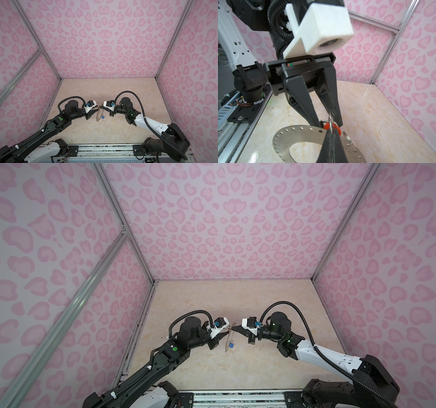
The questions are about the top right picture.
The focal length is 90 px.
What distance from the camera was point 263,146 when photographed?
0.280 meters

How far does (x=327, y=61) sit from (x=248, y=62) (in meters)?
0.306

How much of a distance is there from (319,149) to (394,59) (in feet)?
2.324

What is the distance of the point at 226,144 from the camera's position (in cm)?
27.6

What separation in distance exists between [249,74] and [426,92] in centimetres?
76.8

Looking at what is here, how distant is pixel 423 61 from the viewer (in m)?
0.466

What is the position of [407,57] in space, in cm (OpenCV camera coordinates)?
(50.8, -14.4, 55.0)

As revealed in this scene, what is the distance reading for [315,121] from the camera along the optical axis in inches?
4.38

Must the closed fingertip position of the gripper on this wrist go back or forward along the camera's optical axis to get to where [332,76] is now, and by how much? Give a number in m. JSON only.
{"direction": "forward", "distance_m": 0.040}

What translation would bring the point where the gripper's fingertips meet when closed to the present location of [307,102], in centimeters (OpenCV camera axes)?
(-2.7, -2.8, 1.7)

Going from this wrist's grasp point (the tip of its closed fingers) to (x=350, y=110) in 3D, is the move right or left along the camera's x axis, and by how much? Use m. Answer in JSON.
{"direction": "right", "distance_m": 0.114}

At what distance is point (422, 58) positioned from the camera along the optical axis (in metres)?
0.474

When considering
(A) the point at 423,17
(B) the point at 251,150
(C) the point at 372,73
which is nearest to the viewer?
(B) the point at 251,150

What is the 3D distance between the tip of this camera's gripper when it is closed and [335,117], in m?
0.035

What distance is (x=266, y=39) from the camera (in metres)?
0.584

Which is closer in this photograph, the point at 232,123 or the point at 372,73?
the point at 232,123

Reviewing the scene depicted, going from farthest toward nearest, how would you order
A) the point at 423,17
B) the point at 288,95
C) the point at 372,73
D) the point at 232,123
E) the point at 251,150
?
the point at 372,73
the point at 423,17
the point at 232,123
the point at 251,150
the point at 288,95

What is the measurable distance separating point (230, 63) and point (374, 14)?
2.404 feet

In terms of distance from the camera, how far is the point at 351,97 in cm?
54.7

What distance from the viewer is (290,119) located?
1.189 ft

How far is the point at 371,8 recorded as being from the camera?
1.778 ft

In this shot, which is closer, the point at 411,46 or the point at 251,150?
the point at 251,150

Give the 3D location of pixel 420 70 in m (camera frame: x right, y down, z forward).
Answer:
(0.514, -0.057, 0.476)

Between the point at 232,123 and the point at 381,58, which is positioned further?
the point at 381,58

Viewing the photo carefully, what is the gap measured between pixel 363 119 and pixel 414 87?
35.6 centimetres

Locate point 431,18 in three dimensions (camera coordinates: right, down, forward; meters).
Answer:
(0.551, -0.315, 0.456)

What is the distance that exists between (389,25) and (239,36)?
0.750 m
